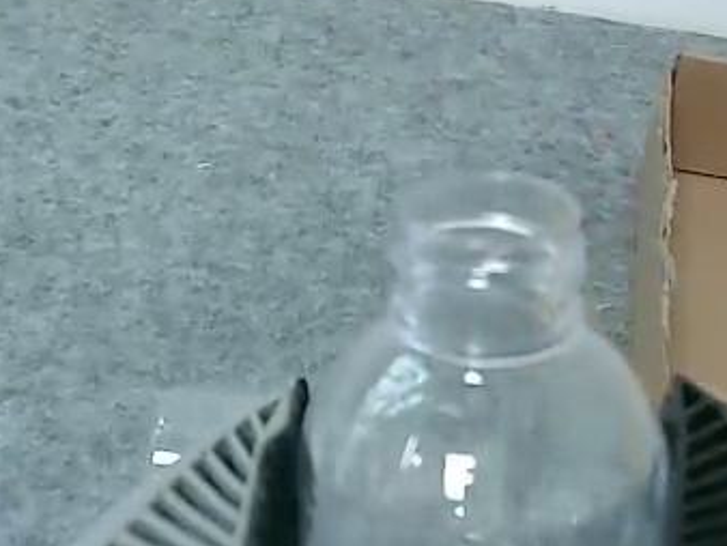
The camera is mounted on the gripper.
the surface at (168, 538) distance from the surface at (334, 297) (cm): 24.7
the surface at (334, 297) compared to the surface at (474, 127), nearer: surface at (334, 297)
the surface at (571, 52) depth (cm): 46.5
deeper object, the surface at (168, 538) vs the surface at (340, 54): surface at (340, 54)
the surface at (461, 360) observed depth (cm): 10.9
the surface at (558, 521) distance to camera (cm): 10.5
